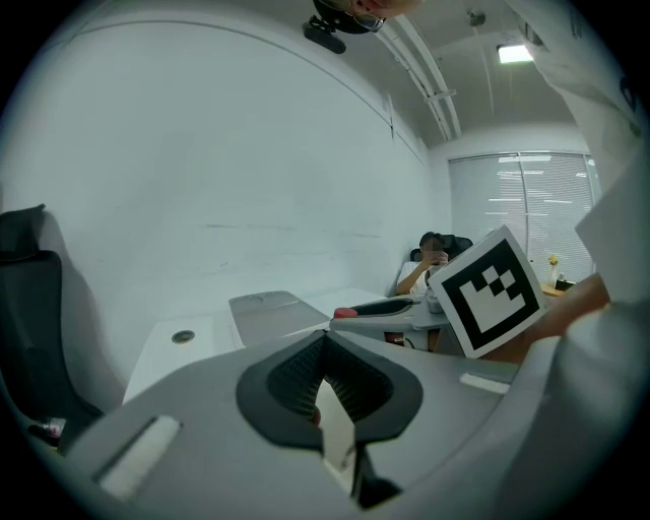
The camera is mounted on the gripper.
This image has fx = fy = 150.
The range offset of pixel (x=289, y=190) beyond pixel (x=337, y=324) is 41.8 cm.
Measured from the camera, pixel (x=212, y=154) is 38.6 cm away.
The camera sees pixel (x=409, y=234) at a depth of 135.8 cm.
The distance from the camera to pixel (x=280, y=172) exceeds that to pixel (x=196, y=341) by 24.6 cm.
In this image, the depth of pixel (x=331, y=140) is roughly 68.7 cm.
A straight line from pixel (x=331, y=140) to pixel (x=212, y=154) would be 57.4 cm long.
